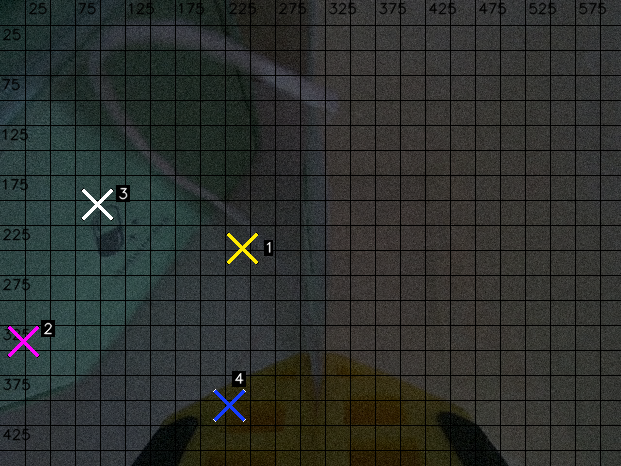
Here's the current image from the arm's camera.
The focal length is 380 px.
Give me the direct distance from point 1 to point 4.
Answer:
about 28.1 cm
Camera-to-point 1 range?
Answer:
about 34.5 cm
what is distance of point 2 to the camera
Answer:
about 20.1 cm
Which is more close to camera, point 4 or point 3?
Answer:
point 4
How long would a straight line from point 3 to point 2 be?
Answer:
about 8.9 cm
